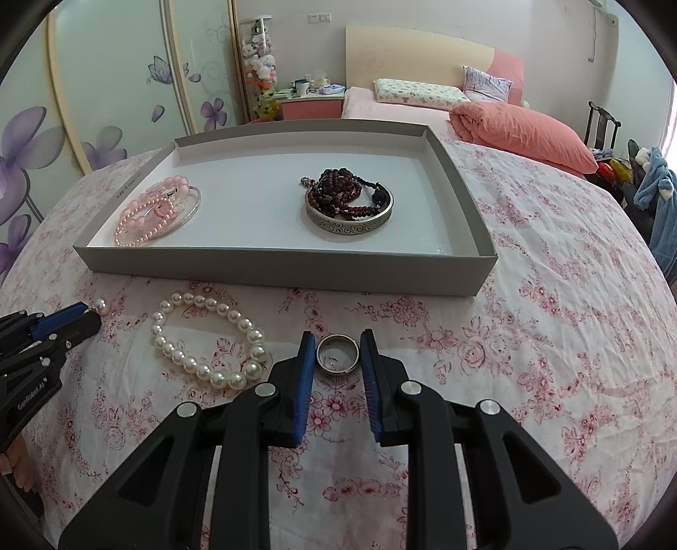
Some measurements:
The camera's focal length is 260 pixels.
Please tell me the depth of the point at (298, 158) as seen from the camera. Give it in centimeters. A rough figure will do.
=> 26 cm, roughly.
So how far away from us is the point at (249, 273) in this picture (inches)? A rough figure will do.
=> Roughly 6 in from the viewpoint.
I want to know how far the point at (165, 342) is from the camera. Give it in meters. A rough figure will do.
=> 0.13 m from the camera.
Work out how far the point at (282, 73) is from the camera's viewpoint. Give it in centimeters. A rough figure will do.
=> Roughly 167 cm.
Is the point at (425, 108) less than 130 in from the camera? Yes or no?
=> Yes
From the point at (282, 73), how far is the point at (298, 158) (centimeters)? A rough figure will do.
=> 214 cm or so.
